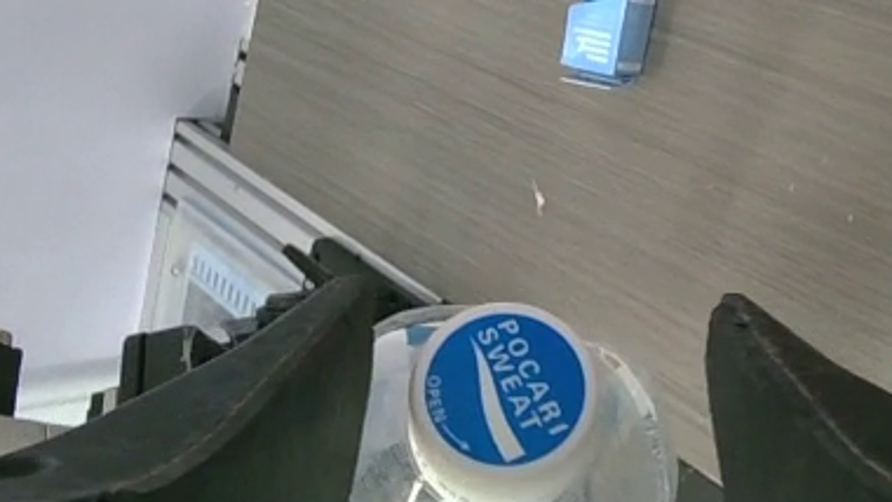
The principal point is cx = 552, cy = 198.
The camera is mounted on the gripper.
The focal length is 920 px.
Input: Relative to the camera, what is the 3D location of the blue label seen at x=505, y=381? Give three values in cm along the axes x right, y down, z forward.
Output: (-0.7, 2.8, 14.1)
